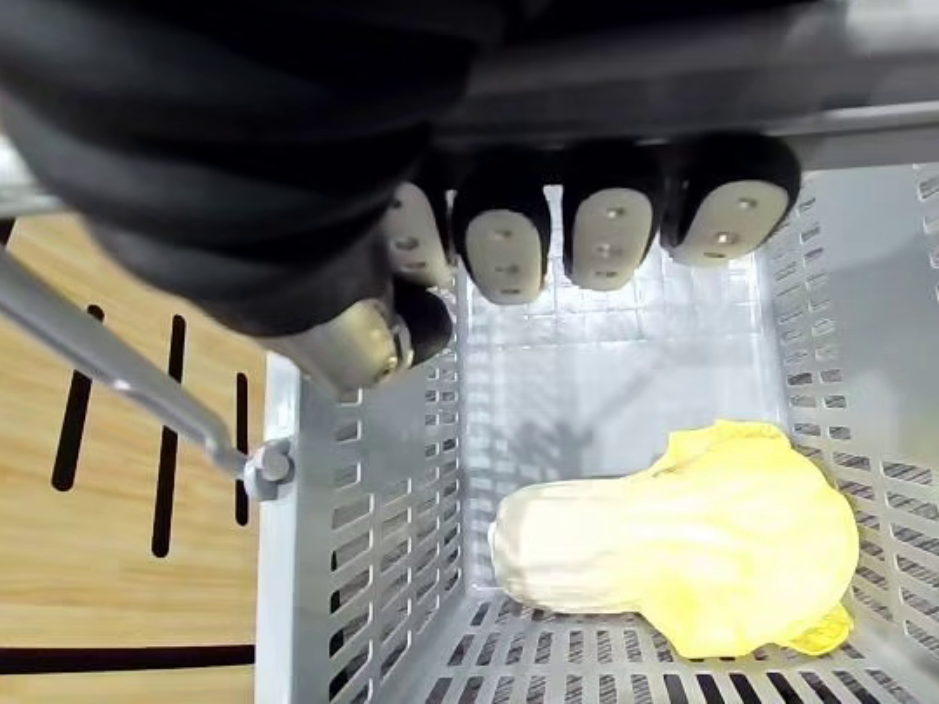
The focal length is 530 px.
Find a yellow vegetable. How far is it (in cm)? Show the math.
Pixel: (727, 542)
Edges: (492, 545), (856, 535)
Span in pixels = √((856 - 492)² + (545 - 535)²) = 364 px
Physical span ≈ 18.7 cm
Distance = focal length × physical span / span in pixels = 530 × 18.7 / 364 = 27.2 cm
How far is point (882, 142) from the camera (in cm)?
7.8
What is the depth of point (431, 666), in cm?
25.4
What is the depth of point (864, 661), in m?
0.232
